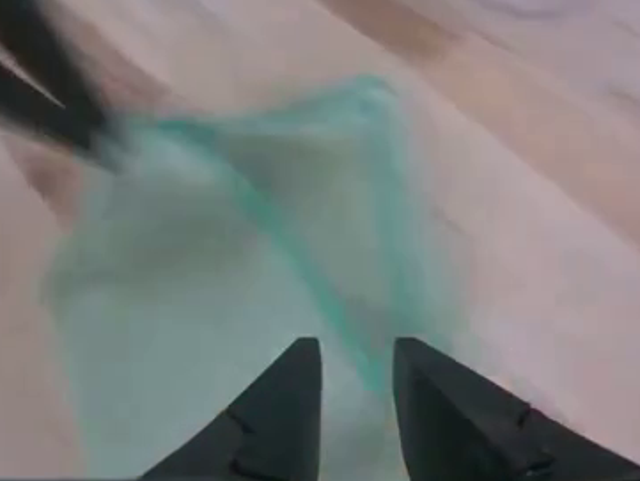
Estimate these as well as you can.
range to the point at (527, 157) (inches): 9.9
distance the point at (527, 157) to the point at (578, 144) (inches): 0.9
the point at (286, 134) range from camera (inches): 10.8
